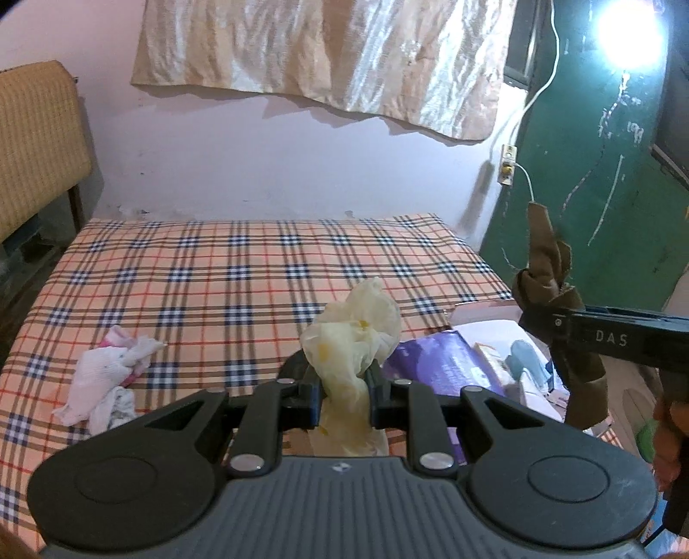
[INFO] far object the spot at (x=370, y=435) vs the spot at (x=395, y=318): The spot at (x=395, y=318).
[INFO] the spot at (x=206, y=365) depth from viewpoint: 35.9 centimeters.
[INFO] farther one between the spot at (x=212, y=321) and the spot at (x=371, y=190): The spot at (x=371, y=190).
